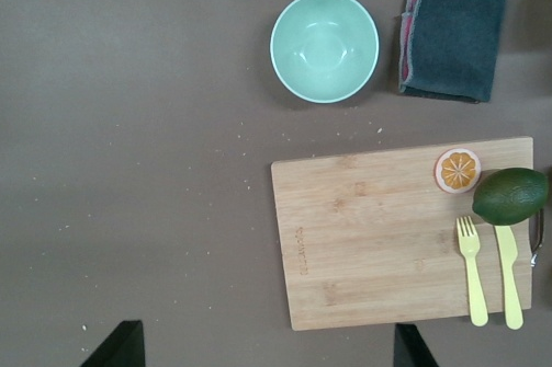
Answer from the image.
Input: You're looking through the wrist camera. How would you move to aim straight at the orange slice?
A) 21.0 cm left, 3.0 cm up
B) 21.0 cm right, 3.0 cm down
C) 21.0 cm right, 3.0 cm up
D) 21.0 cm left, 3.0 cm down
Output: C) 21.0 cm right, 3.0 cm up
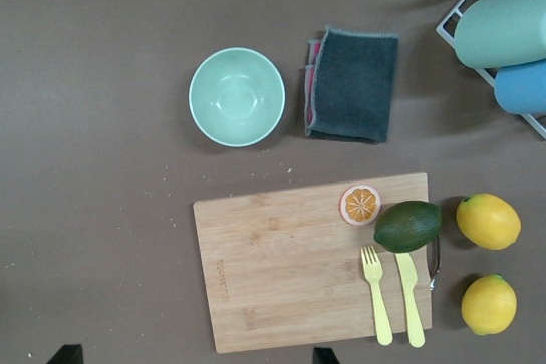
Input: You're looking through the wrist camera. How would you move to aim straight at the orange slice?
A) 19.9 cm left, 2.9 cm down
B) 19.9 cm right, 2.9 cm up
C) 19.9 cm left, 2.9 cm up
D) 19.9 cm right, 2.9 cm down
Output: B) 19.9 cm right, 2.9 cm up
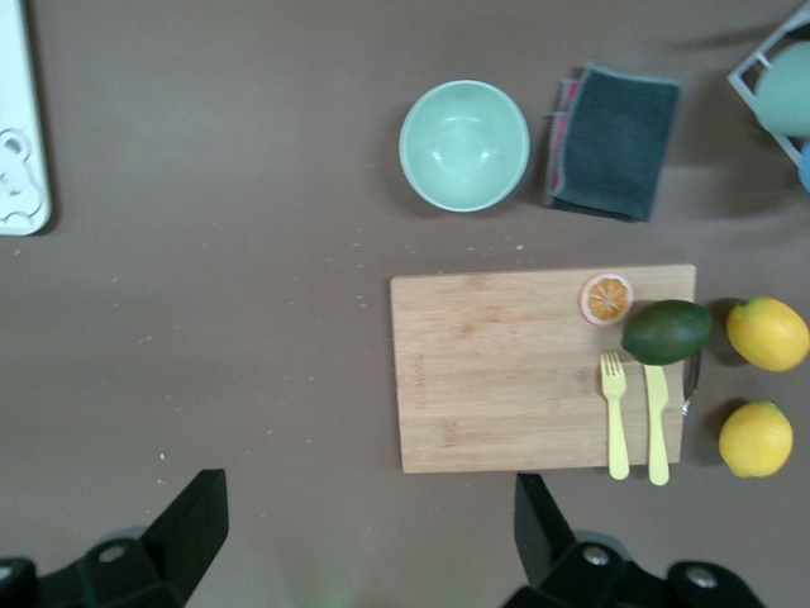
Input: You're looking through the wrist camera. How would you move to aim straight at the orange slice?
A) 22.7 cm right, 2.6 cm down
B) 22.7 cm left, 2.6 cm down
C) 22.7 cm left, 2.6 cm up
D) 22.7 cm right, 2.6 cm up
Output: D) 22.7 cm right, 2.6 cm up
